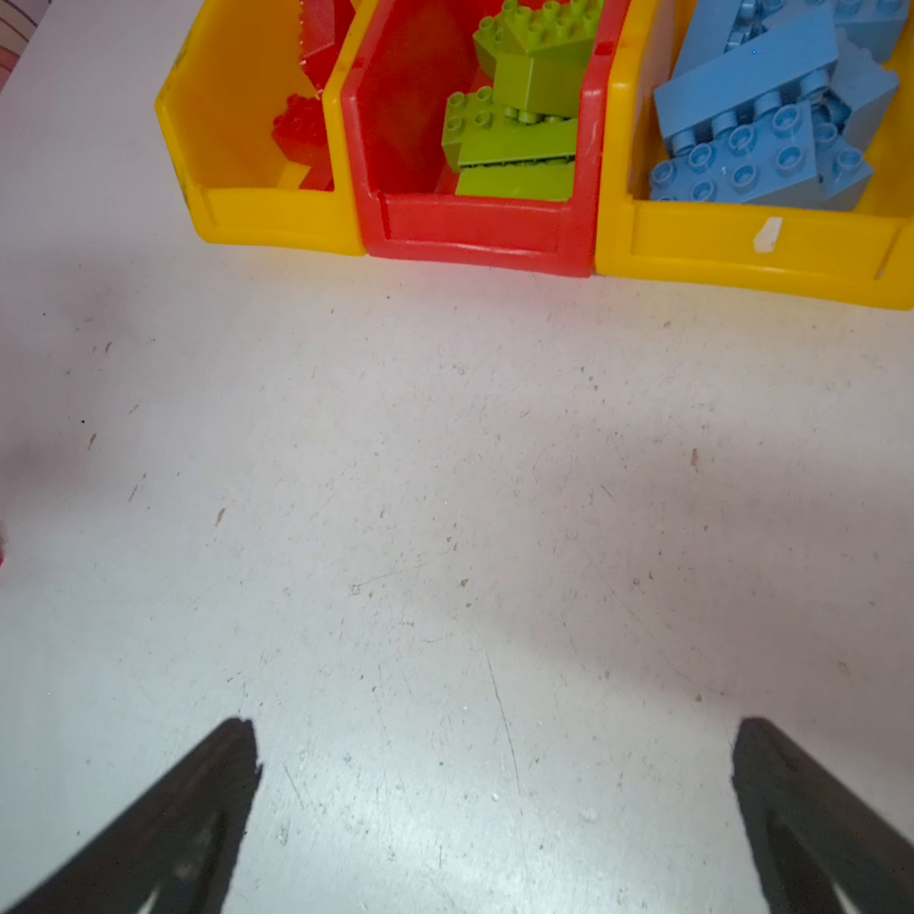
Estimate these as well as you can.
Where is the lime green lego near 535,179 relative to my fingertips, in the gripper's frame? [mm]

Right 24 mm, up 86 mm, forward 208 mm

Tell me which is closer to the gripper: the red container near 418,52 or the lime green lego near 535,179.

The lime green lego

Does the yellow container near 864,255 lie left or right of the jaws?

Right

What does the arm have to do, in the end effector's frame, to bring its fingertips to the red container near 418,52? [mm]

Left 32 mm, up 140 mm, forward 256 mm

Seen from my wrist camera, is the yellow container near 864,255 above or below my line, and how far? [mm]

Up 64 mm

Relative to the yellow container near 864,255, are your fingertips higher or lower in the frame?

Lower

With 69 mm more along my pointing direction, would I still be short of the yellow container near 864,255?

Yes

